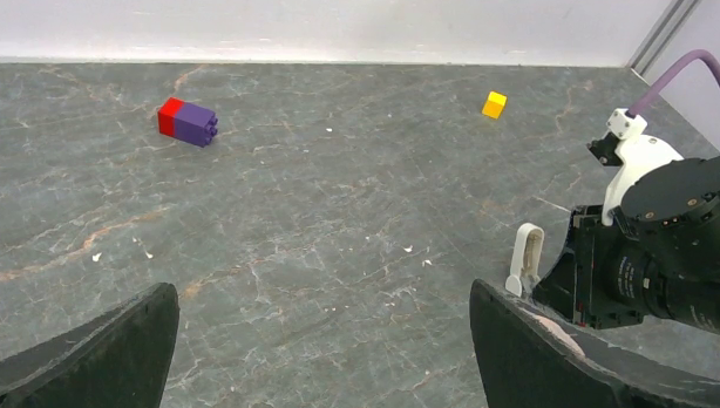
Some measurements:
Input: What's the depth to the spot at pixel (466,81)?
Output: approx. 0.818 meters
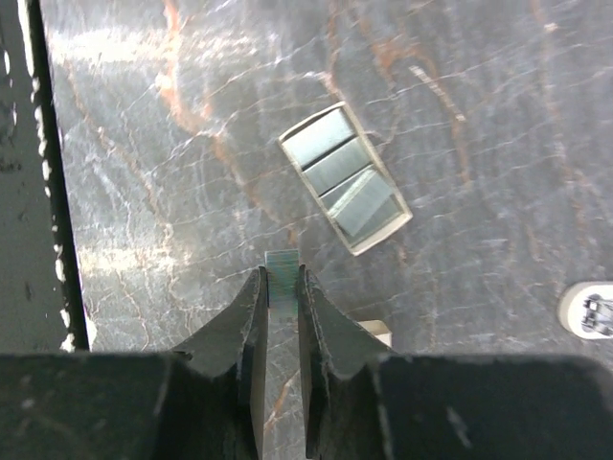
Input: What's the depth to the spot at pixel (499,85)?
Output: approx. 0.187 meters
